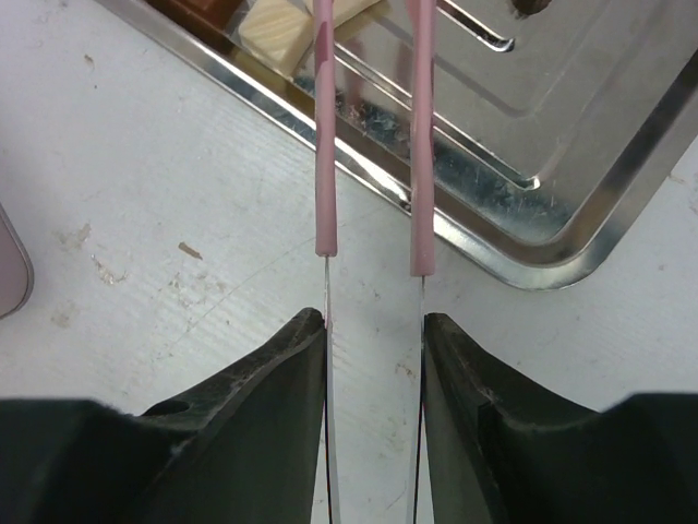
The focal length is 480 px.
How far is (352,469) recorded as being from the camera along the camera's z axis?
0.234m

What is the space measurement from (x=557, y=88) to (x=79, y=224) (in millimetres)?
232

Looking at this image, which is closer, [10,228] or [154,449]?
[154,449]

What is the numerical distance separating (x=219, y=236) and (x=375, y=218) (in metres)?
0.074

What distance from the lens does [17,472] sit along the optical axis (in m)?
0.032

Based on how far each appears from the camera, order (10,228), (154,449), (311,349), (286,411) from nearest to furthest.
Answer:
(154,449) → (286,411) → (311,349) → (10,228)

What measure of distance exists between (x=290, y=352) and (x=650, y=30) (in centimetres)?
22.0

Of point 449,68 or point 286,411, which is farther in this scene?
point 449,68

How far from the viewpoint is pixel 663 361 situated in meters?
0.219

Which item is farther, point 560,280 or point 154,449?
point 560,280

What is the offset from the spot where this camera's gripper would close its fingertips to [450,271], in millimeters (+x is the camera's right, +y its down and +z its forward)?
(41, -14, 72)

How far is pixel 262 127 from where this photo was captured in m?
0.221

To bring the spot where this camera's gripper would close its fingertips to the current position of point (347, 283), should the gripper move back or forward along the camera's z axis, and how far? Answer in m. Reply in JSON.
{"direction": "forward", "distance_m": 0.076}

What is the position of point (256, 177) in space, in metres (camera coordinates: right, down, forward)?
(-0.042, -0.039, 0.223)

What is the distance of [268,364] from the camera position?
0.098 meters

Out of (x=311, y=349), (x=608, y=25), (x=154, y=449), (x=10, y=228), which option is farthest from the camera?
(x=10, y=228)

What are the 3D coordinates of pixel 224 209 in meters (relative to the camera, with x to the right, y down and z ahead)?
(-0.058, -0.025, 0.226)

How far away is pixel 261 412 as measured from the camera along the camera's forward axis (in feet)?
0.240

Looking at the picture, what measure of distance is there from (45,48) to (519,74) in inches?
8.55

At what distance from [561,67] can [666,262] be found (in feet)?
0.344

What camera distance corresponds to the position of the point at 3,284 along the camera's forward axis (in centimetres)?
21.8

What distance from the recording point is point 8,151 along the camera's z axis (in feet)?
0.754

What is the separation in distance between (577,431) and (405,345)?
189mm

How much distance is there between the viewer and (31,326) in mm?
238

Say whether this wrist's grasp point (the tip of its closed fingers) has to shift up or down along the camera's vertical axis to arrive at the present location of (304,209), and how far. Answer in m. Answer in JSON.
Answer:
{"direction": "up", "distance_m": 0.043}

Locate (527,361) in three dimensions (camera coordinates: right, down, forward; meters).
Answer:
(0.086, 0.048, 0.223)

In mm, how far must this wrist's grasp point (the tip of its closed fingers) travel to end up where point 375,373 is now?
88
